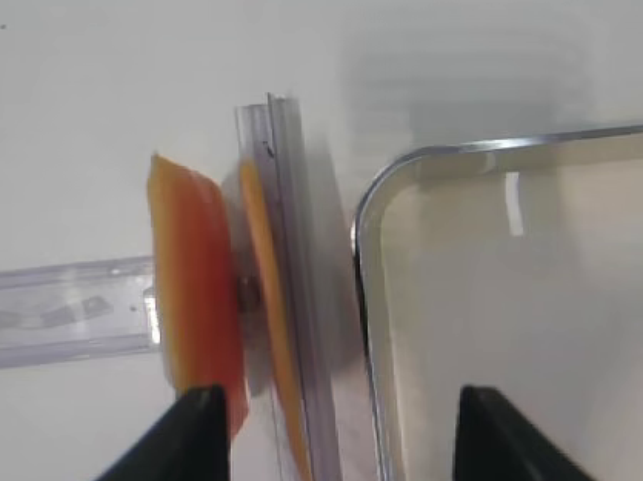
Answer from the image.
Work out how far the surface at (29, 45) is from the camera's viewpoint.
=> 0.270 meters or so.
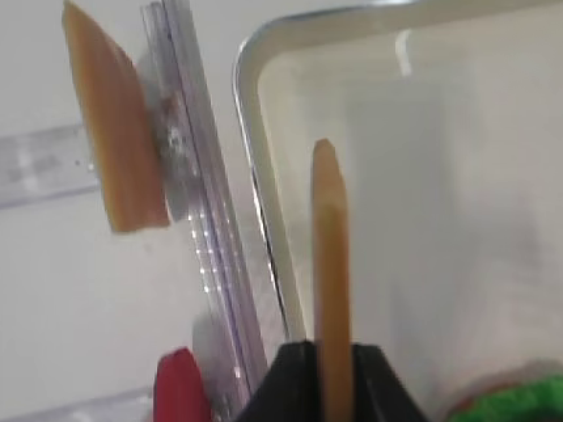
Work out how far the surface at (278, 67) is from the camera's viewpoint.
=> 0.321 meters or so.
